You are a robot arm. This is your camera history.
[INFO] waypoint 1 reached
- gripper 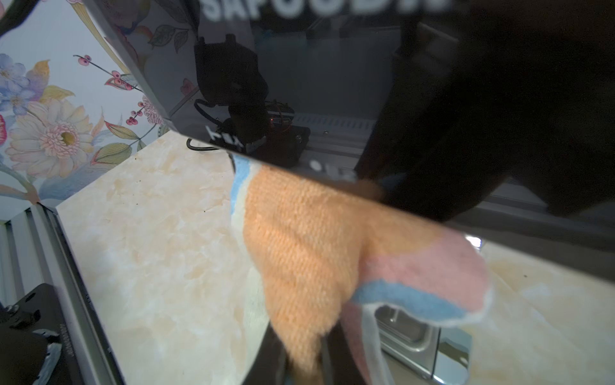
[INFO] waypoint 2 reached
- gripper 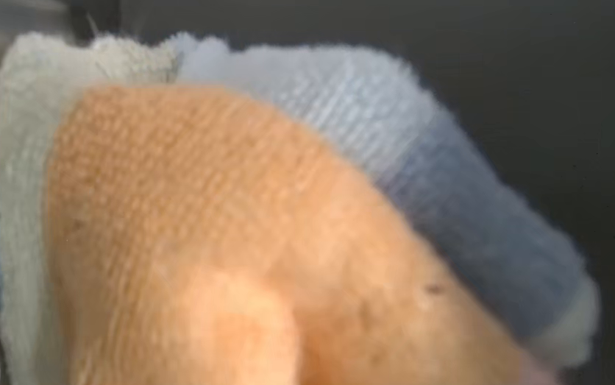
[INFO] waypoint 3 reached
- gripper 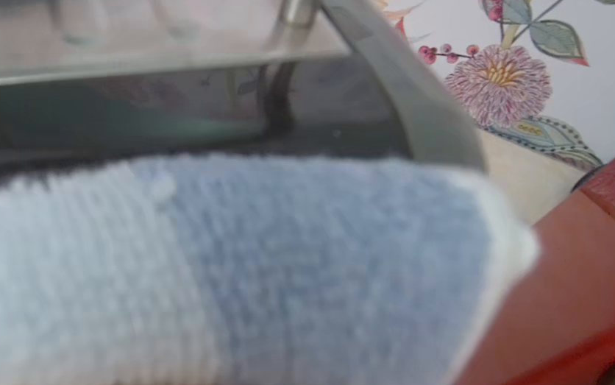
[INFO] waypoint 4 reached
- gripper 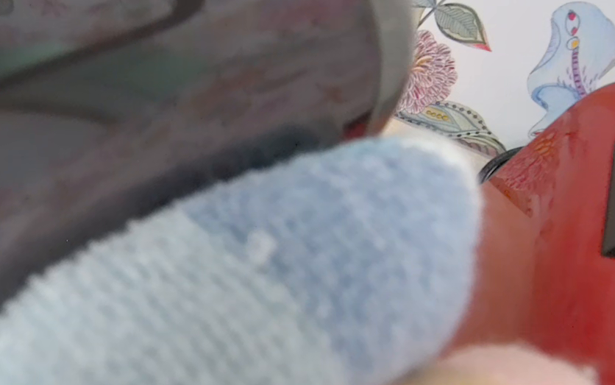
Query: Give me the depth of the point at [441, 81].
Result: Approximately 55.5 centimetres.
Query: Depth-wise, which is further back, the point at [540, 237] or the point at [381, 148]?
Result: The point at [540, 237].
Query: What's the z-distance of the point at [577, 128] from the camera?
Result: Approximately 27.7 centimetres.
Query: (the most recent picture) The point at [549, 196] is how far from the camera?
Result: Approximately 25.2 centimetres.
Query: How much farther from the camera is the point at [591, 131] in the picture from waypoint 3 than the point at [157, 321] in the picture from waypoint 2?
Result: 53.9 centimetres.
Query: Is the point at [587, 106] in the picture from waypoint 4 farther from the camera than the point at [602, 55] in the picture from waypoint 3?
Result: No.
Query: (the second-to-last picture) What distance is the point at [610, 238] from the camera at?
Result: Approximately 29.5 centimetres.
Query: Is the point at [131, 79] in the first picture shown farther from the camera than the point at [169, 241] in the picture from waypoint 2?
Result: Yes.
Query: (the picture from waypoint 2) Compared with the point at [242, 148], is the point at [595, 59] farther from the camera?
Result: Yes.
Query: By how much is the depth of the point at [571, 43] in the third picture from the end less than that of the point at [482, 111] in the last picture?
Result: 46.6 centimetres.
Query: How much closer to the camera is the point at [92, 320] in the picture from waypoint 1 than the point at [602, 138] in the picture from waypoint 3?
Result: 35.2 centimetres.
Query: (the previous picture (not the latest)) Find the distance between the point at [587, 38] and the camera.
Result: Approximately 55.2 centimetres.
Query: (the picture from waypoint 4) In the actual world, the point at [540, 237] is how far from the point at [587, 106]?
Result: Approximately 8.7 centimetres.
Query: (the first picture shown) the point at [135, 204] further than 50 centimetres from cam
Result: No.
